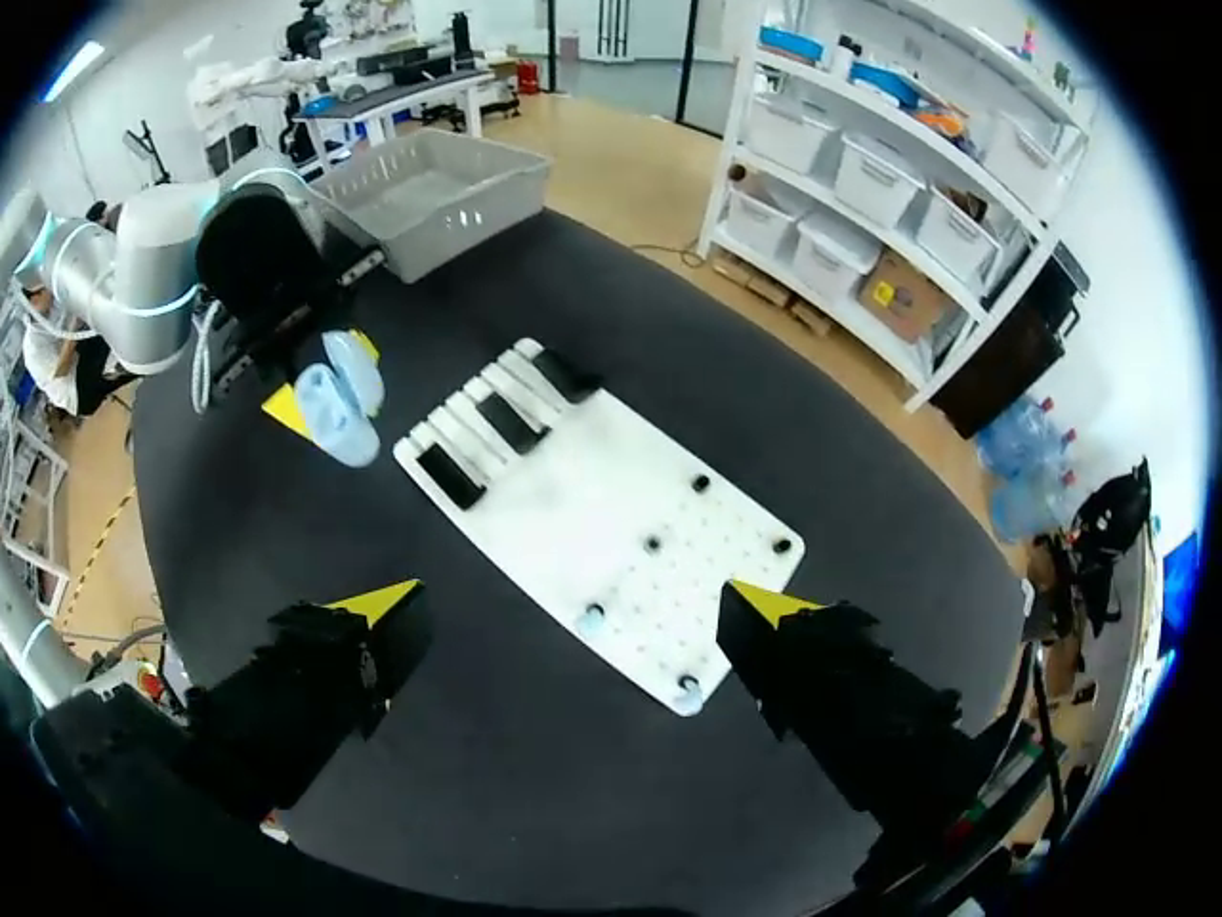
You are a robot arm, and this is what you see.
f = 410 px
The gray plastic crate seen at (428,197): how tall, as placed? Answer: 0.081 m.
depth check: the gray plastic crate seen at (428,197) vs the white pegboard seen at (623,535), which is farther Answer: The gray plastic crate.
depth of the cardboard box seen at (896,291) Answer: 1.149 m.
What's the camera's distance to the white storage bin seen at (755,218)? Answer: 1.319 m.
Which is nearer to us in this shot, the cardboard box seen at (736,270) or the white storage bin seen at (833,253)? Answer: The white storage bin.
